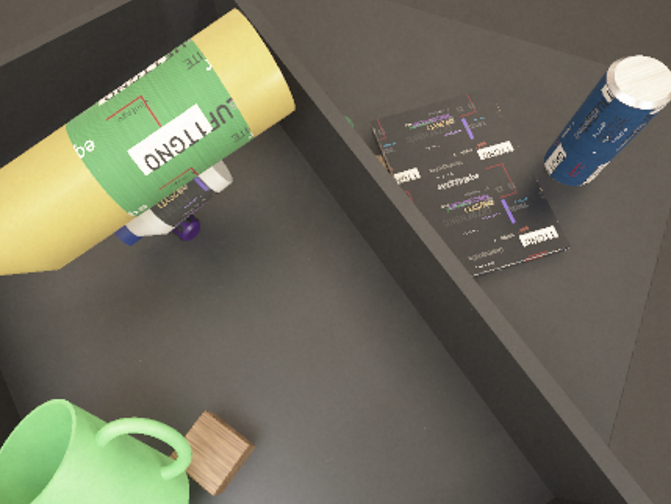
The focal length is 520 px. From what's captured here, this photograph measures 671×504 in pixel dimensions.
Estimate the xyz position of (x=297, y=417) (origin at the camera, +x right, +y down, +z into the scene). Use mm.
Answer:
(-34, 151, 471)

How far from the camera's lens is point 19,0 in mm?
652

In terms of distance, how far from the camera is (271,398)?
476mm

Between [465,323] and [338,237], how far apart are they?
16.7cm

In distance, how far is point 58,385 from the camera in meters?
0.472

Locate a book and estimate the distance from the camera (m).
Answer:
[471, 182], 0.552 m

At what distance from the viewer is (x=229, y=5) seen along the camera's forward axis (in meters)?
0.520

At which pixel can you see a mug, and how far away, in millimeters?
[91, 484], 308 millimeters

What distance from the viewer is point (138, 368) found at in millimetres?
481

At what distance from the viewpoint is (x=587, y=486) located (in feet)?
1.270

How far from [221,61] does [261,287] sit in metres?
0.223

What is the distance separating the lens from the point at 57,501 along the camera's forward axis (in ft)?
0.960

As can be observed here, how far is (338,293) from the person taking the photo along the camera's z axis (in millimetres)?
516

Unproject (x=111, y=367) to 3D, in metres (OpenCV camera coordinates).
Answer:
(-0.215, 0.111, 0.481)

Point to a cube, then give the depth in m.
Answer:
(215, 453), 0.412 m

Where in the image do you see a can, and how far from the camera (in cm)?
(609, 119), 47.1 cm
